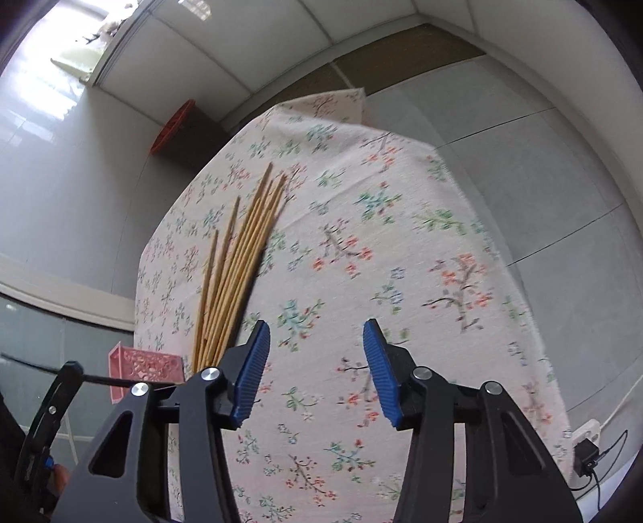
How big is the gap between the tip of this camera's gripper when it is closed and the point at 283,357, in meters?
0.102

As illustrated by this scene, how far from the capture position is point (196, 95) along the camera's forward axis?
0.771m

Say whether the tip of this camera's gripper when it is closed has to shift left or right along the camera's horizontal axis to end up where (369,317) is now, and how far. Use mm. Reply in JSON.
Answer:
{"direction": "right", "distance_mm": 39}

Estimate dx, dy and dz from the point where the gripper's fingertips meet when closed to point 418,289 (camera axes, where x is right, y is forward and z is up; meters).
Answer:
(0.073, 0.040, 0.020)

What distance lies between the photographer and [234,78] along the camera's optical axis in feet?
2.472

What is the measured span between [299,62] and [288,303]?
100.9 centimetres

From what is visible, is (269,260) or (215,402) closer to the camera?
(215,402)

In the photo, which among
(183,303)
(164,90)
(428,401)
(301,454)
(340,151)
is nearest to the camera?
(428,401)

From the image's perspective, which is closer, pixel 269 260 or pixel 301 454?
pixel 301 454

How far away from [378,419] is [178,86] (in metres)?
1.185

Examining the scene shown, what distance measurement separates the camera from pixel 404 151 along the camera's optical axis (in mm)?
209

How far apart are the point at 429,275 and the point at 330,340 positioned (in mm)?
93

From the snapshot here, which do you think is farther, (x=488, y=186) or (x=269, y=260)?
(x=488, y=186)

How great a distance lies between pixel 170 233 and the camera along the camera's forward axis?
16.36 inches

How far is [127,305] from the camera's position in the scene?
468mm

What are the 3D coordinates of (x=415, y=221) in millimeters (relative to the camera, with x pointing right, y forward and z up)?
(78, 183, 36)

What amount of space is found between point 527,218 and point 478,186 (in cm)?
12.0

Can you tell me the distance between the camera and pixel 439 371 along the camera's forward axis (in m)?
0.144

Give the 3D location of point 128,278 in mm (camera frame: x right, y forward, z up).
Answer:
(-563, 587, -35)

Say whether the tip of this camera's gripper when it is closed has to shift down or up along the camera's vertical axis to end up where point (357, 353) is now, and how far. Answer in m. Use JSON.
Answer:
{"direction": "down", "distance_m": 0.030}

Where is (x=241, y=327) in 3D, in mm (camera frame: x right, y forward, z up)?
(-80, 252, -65)

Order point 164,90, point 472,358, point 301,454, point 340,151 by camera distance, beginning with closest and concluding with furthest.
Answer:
point 472,358 → point 301,454 → point 340,151 → point 164,90

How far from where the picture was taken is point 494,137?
0.388 meters

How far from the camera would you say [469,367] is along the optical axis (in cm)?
13.4

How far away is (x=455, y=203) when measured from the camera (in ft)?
0.600

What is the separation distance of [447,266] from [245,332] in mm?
202

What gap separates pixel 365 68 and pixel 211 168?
70.4 centimetres
